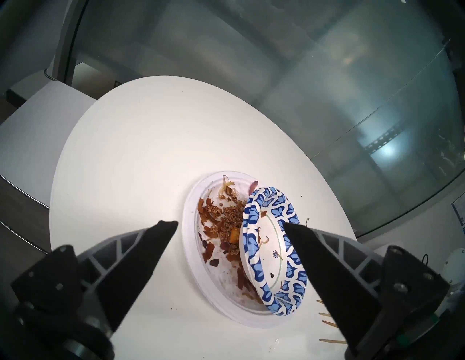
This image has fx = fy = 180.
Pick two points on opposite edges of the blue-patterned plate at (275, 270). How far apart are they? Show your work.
True span ~ 16.3 cm
Edge pixels: (262, 187), (281, 315)
Apparent span = sqrt((281 - 262)**2 + (315 - 187)**2) = 129 px
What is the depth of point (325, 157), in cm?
103.6
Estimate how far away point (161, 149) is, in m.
0.29
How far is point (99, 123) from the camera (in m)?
0.24
